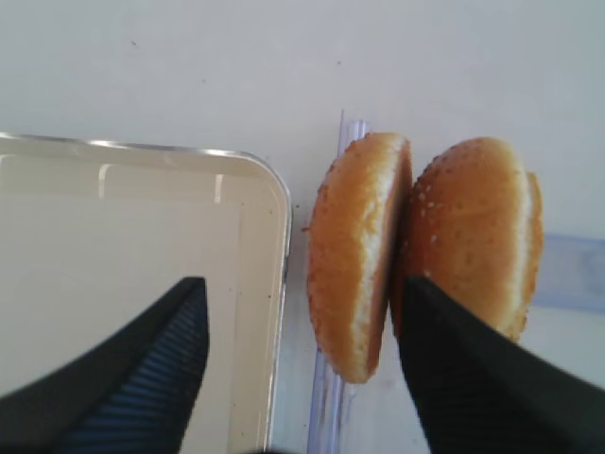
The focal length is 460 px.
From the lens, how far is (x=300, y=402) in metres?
0.240

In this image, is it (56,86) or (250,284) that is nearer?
(250,284)

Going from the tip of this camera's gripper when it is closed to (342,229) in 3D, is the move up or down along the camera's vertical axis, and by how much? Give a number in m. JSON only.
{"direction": "up", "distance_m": 0.020}

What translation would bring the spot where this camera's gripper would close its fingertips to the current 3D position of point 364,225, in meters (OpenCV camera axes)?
(0.018, -0.021, 0.013)

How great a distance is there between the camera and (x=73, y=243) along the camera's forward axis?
26.3 cm

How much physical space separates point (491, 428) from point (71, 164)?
0.258 meters

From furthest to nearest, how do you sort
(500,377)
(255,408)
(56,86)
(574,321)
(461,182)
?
(56,86) > (255,408) > (574,321) > (461,182) > (500,377)

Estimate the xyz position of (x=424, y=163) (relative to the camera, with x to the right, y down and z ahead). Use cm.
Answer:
(6.0, -2.5, 23.0)

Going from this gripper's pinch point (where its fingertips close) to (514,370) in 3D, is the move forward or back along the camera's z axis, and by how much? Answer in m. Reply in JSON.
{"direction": "back", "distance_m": 0.047}

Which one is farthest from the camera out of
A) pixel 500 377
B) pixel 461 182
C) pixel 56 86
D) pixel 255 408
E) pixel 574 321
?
pixel 56 86

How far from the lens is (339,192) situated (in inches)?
5.69

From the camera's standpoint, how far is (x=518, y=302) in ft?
0.429

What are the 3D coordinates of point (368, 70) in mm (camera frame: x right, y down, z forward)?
(32, -71, 232)

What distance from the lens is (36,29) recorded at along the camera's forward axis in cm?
26.7

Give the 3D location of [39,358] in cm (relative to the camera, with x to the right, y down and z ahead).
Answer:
(-15.3, 8.4, 26.7)

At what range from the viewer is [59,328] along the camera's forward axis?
0.869 feet

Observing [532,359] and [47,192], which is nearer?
[532,359]

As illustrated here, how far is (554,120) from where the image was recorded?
21.5 centimetres

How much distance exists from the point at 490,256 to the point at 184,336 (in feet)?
0.283

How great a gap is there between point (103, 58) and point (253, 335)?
0.174 meters

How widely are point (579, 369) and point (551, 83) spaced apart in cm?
13.3

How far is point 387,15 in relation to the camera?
0.230 metres

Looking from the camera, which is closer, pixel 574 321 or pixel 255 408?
pixel 574 321

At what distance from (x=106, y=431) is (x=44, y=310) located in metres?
0.239

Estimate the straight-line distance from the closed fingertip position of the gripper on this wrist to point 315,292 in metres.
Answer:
0.028

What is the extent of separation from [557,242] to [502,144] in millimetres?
87

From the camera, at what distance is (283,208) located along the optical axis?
237mm
